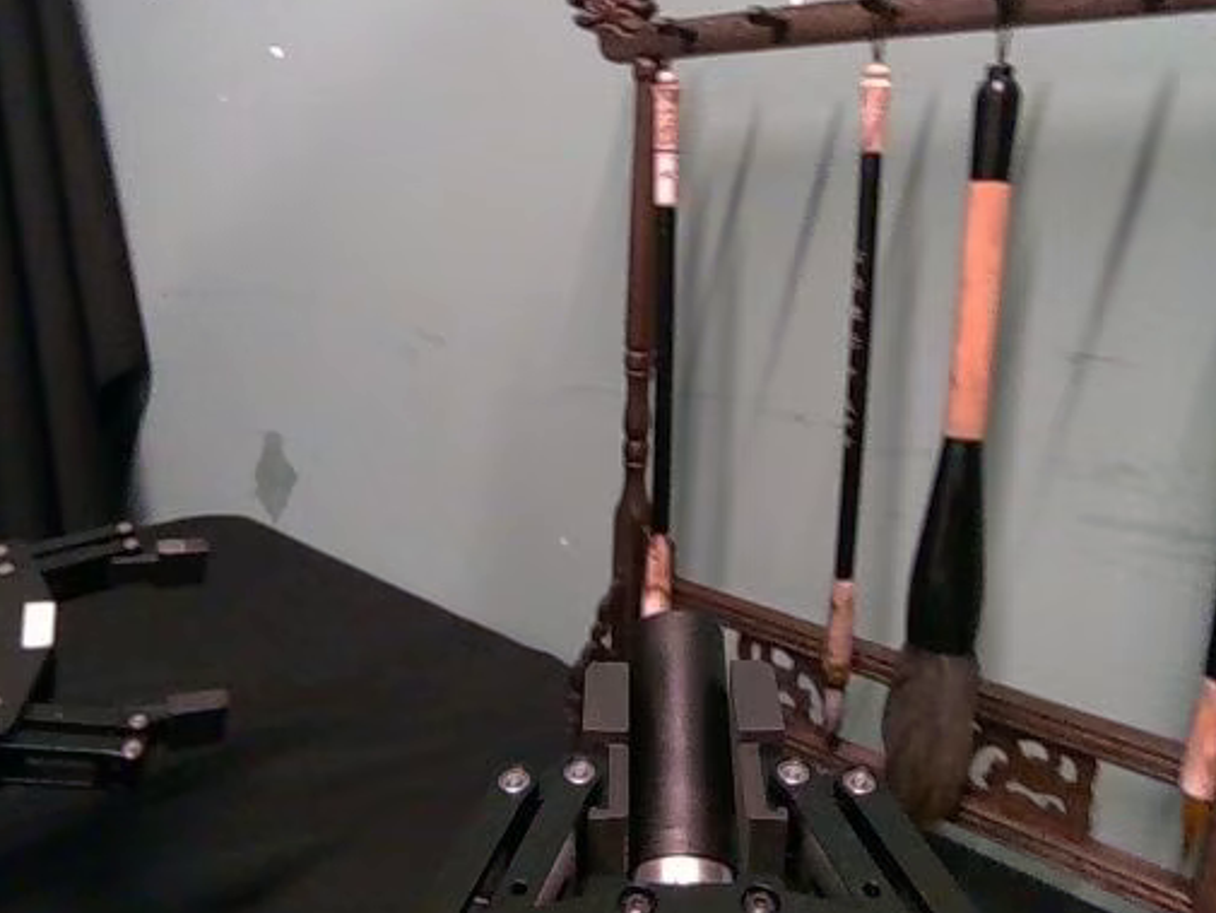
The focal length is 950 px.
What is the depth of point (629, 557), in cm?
41.1
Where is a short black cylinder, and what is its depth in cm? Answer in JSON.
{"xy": [680, 709], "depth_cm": 14.7}
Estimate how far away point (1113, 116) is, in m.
0.324
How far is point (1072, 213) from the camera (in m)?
0.337
